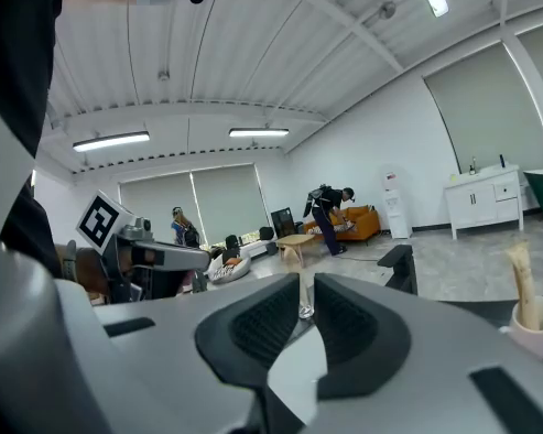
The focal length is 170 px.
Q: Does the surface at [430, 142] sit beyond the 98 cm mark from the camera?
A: yes
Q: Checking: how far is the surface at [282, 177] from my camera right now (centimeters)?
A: That's 501 cm.
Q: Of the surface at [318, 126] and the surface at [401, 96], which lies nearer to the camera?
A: The surface at [401, 96] is closer to the camera.
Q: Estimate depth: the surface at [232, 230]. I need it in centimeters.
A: I'd estimate 451 cm.
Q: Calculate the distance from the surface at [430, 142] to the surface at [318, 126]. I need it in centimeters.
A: Close to 243 cm.
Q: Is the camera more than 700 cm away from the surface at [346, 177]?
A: no
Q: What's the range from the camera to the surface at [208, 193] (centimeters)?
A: Around 427 cm.
